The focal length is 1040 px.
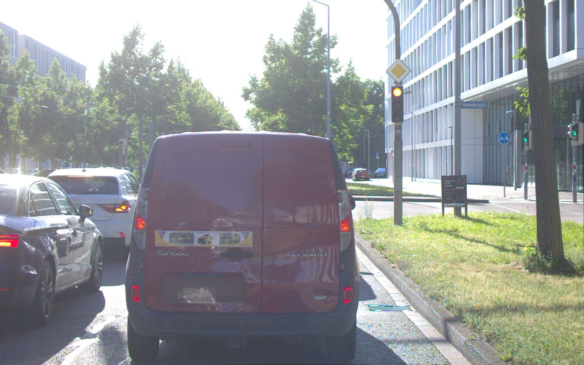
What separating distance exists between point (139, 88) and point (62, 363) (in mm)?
60783

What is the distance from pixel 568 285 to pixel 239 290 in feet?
19.6

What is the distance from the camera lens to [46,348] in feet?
28.2

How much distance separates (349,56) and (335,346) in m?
62.4

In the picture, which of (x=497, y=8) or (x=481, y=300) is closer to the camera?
(x=481, y=300)

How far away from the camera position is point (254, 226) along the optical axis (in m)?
7.47

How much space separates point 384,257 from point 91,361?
28.7ft

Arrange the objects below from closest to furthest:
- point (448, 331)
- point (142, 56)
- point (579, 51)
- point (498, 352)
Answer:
point (498, 352)
point (448, 331)
point (579, 51)
point (142, 56)

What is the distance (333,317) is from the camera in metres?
7.50

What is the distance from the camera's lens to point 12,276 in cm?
890

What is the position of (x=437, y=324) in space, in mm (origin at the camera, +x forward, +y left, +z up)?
(10330, -1461, -1430)

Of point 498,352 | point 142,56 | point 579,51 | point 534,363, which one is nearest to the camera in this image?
point 534,363

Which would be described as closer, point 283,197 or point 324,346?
point 283,197

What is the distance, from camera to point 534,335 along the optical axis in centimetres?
863

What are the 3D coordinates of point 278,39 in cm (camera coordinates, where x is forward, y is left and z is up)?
(6928, 76, 922)

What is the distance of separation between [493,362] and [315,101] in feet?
194

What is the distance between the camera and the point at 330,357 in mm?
8079

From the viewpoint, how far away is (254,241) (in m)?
7.48

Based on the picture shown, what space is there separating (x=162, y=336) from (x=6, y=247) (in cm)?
239

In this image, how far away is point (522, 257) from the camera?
1627 centimetres

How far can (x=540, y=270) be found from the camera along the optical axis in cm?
1352

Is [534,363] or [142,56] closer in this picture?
[534,363]

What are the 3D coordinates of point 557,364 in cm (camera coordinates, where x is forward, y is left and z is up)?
(729, -187, -129)
